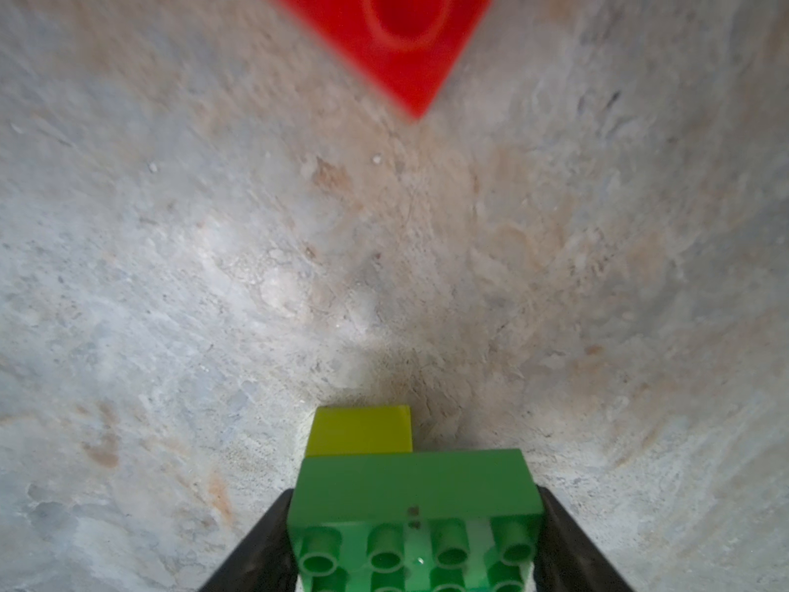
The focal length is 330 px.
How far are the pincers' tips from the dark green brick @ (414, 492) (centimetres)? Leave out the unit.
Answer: 1.8
